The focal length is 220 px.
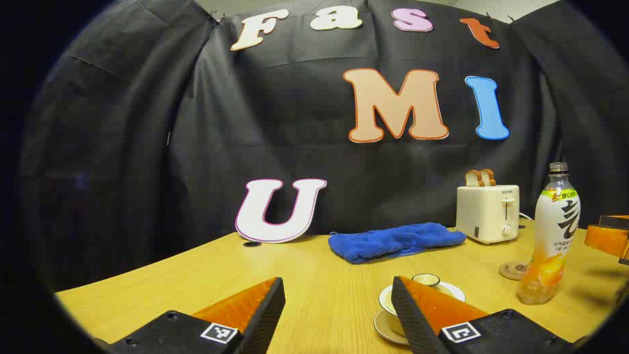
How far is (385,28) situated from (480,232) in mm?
924

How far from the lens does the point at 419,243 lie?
1.462ft

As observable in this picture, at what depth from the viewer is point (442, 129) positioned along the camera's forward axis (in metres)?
0.638

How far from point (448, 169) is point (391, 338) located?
2.194ft

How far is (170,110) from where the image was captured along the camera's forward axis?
0.704 meters

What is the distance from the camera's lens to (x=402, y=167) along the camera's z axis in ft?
2.228

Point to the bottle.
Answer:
(552,235)

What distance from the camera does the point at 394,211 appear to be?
0.690 meters

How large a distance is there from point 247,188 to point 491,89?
105.3 centimetres

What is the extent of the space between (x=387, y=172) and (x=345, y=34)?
659 millimetres

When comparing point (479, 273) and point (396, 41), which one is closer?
point (479, 273)

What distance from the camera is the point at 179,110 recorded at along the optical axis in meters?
0.745

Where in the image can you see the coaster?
(513,270)

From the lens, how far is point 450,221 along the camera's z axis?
638 millimetres

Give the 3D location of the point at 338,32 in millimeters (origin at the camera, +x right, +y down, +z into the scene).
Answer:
(78, -685, 710)

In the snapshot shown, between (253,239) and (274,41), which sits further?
(274,41)

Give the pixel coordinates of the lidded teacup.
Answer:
(430, 281)

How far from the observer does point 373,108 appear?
0.678 meters

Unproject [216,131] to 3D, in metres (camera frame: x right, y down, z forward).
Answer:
(-0.383, -0.202, 0.767)

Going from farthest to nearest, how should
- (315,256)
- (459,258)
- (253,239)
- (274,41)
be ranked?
1. (274,41)
2. (253,239)
3. (315,256)
4. (459,258)
